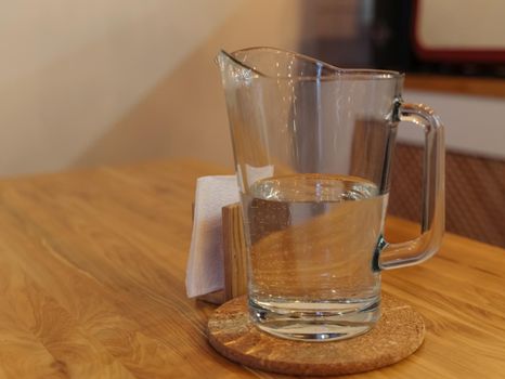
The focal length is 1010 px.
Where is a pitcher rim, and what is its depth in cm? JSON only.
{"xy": [318, 62], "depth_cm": 85.2}
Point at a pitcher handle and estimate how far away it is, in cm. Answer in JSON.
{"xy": [428, 194], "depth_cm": 82.8}
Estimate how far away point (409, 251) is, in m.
0.814
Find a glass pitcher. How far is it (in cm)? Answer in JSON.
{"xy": [323, 188], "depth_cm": 79.3}
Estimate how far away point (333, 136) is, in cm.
79.0
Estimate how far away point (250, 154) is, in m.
0.805
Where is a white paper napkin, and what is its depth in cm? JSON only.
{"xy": [208, 234], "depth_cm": 89.6}
